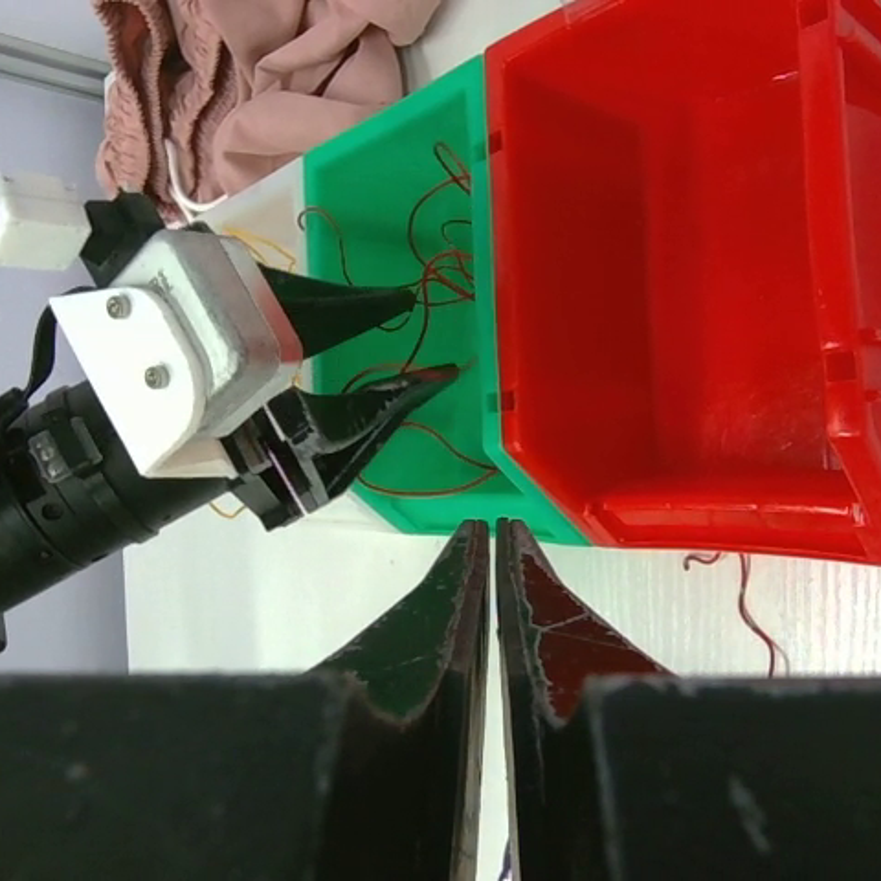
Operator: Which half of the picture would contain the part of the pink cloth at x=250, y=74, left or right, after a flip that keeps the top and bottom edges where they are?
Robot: right
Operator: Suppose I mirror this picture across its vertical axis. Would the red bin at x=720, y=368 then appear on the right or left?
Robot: left
